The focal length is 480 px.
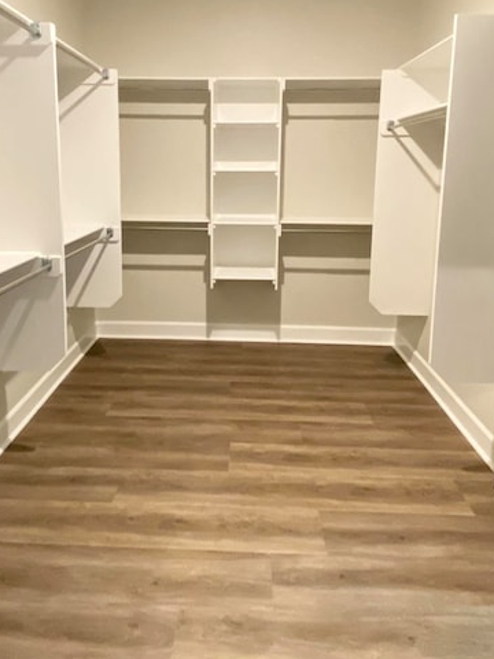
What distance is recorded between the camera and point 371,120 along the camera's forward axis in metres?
3.57

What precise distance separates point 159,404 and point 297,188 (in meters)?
1.96

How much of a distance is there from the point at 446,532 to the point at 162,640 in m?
1.22

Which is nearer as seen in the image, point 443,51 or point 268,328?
point 443,51

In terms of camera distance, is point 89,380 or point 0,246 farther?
point 89,380

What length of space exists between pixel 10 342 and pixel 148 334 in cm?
188

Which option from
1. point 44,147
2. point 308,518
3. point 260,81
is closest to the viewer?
point 44,147

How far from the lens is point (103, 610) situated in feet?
6.09

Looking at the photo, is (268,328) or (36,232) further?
(268,328)

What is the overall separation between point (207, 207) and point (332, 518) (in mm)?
2420

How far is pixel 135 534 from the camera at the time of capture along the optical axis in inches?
85.8

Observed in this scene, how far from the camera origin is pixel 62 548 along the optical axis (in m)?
2.10

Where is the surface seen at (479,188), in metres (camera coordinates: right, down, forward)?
(1.06, -0.66, 2.16)

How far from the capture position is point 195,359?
12.5ft

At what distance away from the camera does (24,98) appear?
6.20ft

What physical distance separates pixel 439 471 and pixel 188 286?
2271mm

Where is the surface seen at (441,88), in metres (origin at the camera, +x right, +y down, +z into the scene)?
(1.22, -1.52, 2.83)

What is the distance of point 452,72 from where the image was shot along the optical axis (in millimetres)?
1952

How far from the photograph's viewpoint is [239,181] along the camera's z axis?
12.3 feet

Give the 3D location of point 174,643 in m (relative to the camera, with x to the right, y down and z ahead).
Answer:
(-0.24, 0.95, 1.76)

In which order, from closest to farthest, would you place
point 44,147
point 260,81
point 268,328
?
point 44,147 < point 260,81 < point 268,328

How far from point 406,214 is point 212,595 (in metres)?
2.41

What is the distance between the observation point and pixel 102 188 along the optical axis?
117 inches
